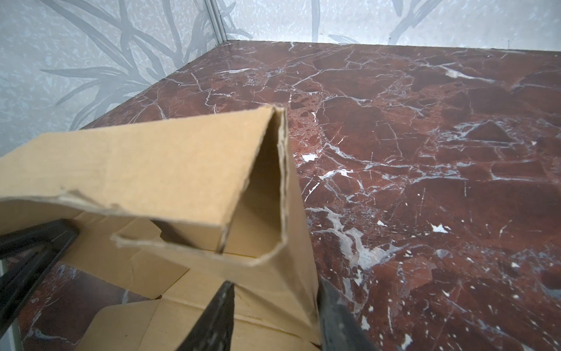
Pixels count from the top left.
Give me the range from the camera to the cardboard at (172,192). 5.4 cm
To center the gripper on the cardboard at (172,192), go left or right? Left
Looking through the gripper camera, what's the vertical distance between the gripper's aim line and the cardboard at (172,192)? 6.0 cm up
